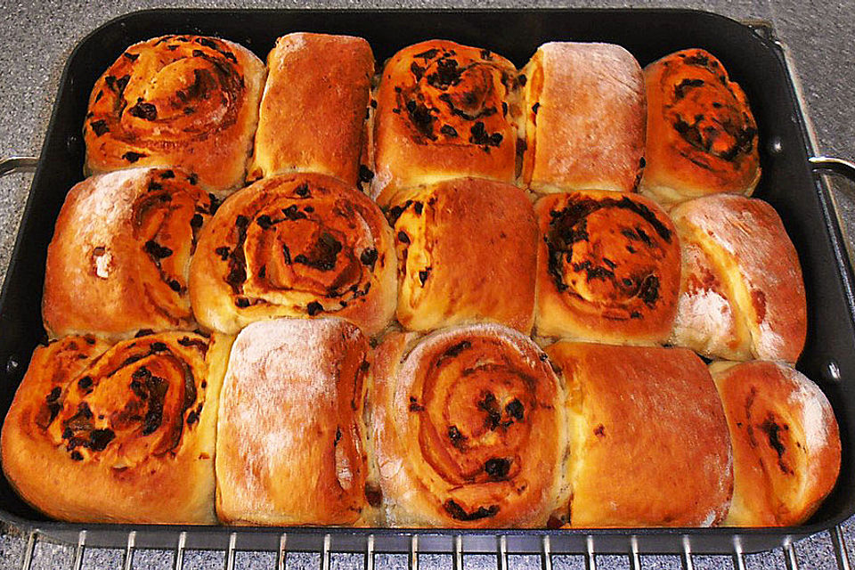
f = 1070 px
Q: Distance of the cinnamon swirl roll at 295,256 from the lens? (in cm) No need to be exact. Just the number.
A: 47
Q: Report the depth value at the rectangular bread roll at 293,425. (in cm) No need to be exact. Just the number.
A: 44
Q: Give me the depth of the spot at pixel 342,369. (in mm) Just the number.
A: 456
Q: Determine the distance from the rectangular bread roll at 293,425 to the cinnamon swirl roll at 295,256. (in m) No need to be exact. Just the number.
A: 0.08
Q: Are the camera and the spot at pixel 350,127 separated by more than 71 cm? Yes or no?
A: No.
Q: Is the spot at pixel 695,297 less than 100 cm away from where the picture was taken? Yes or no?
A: Yes.
